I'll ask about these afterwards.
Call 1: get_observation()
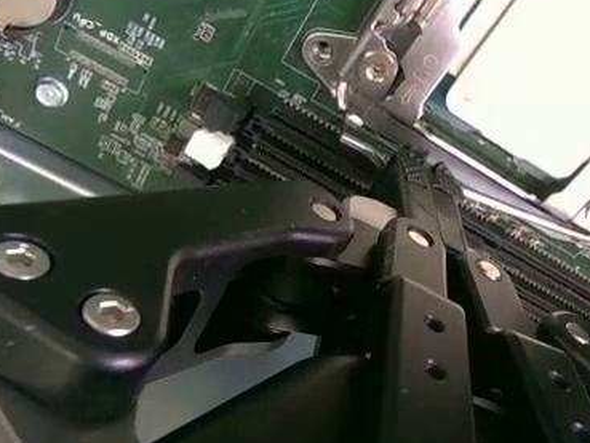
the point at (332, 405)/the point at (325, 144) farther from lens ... The point at (325, 144).
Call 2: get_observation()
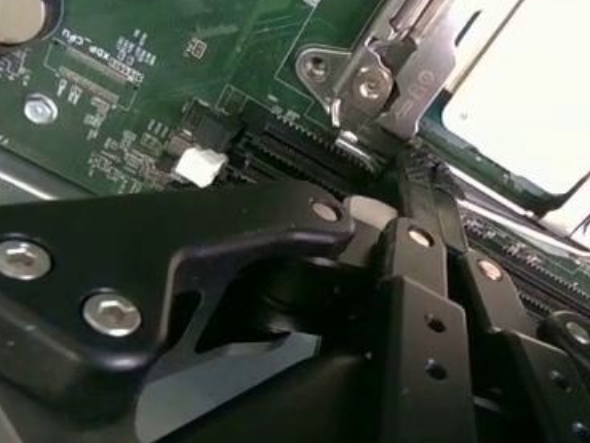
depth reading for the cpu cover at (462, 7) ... 13 cm.
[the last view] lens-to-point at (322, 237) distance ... 10 cm.
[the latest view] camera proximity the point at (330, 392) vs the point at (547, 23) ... The point at (330, 392).
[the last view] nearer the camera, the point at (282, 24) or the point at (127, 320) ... The point at (127, 320).
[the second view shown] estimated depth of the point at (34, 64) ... 16 cm.
